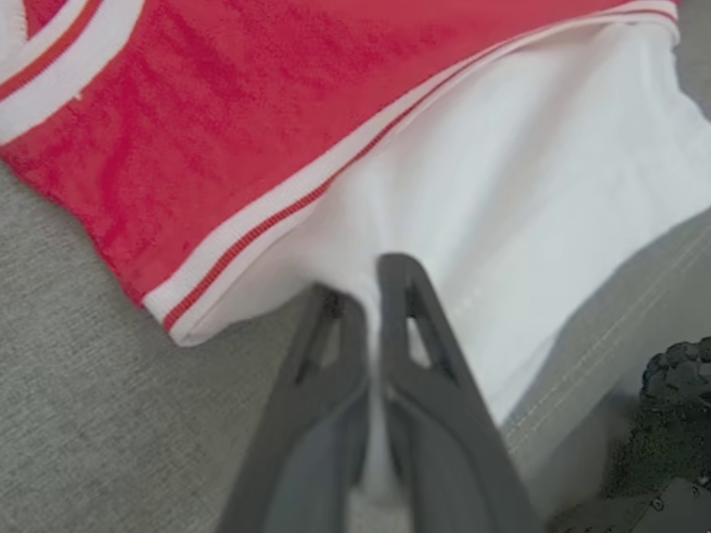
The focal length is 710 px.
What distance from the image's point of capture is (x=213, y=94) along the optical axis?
20.8 cm

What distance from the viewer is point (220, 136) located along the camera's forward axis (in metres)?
0.20

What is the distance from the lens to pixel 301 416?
0.08 m

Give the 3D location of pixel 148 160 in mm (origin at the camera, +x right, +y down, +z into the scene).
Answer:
(-57, -29, 199)

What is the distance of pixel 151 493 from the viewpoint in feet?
0.61

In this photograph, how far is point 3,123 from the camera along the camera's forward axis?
19.1cm

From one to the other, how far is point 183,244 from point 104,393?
0.04 m

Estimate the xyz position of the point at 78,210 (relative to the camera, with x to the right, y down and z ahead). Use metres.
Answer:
(-0.073, -0.015, 0.192)

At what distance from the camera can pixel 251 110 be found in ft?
0.68

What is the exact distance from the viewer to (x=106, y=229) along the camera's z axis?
192 mm

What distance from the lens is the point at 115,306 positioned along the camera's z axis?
0.643 ft

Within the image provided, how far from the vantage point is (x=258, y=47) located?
217mm

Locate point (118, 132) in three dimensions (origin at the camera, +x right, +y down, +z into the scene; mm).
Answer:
(-66, -37, 199)
